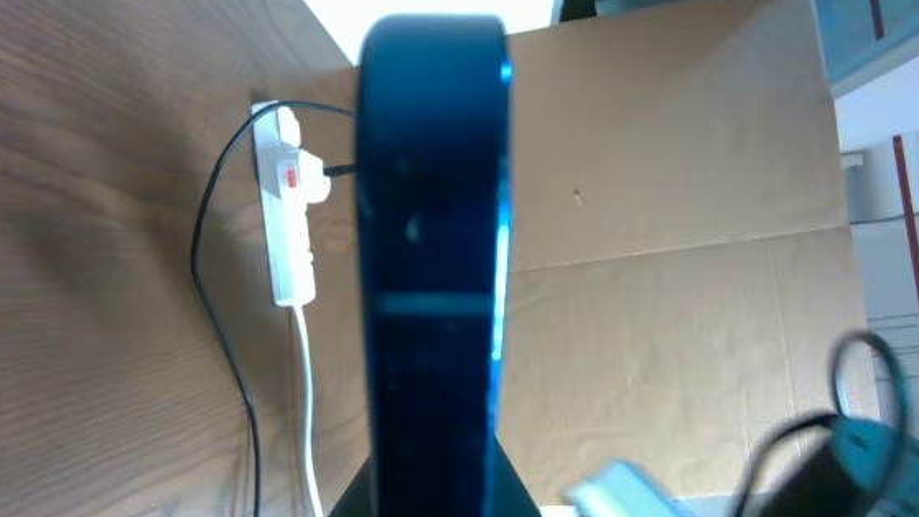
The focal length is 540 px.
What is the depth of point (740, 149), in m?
0.851
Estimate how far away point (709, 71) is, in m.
0.859
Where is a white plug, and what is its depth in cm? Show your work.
Pixel: (293, 181)
Edges: (284, 107), (309, 300)
Size in pixels = √((309 - 284)² + (300 - 107)²) = 195 px
Physical size ≈ 19.9 cm
Distance from the camera = focal length · physical size / size in pixels = 540 · 19.9 / 195 = 55.1 cm
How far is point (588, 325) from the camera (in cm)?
90.2
